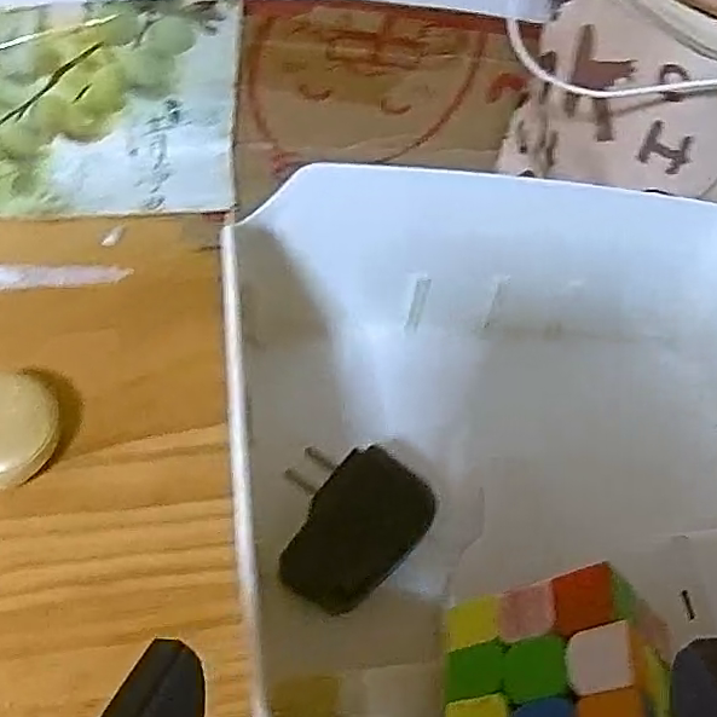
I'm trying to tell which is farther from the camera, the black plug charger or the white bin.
black plug charger
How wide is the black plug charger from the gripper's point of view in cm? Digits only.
4.1
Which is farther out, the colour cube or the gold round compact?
gold round compact
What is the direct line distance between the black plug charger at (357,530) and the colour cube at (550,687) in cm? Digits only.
9.5
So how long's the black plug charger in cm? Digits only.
6.3
